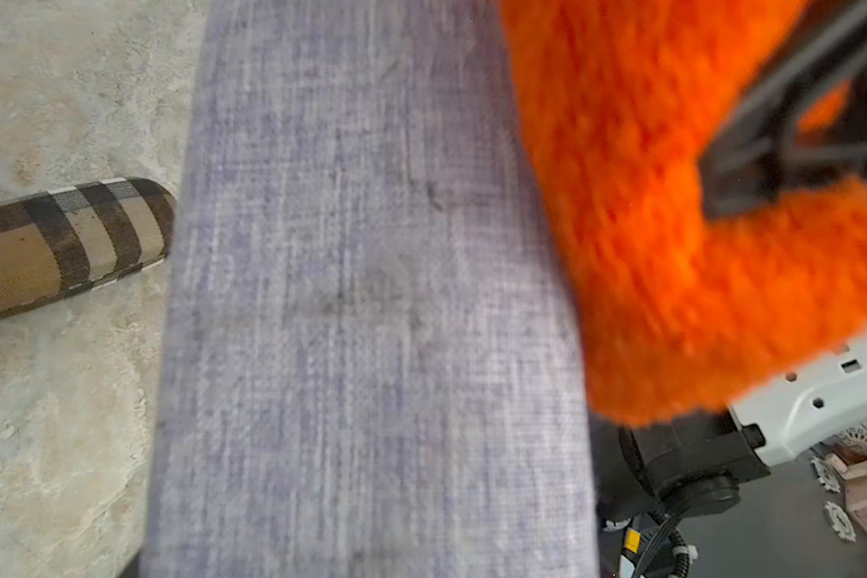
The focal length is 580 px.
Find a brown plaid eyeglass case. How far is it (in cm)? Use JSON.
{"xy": [28, 250], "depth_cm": 31.9}
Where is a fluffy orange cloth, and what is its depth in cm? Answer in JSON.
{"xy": [655, 9], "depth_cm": 5.4}
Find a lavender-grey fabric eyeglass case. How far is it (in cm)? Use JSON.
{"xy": [369, 279], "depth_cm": 7.3}
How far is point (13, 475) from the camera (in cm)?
28.9
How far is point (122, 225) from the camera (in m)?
0.358
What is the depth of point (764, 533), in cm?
57.2
